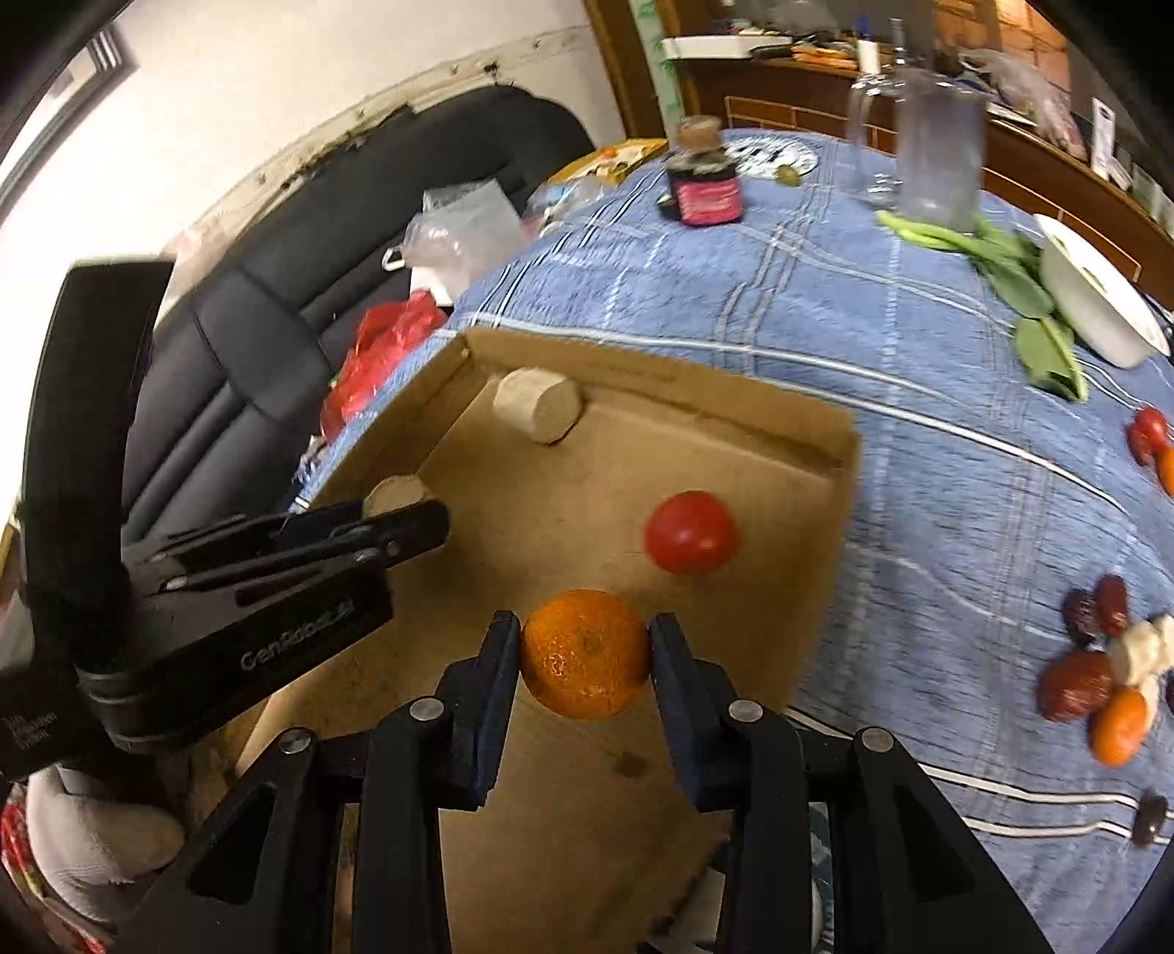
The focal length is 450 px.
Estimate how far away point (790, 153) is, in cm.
32.8
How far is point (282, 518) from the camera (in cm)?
15.0
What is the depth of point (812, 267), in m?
0.234
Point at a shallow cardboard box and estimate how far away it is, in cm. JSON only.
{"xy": [585, 842], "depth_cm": 12.4}
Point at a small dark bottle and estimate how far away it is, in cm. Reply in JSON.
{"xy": [703, 177], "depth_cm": 25.0}
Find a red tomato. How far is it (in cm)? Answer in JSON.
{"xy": [690, 534], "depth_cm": 14.7}
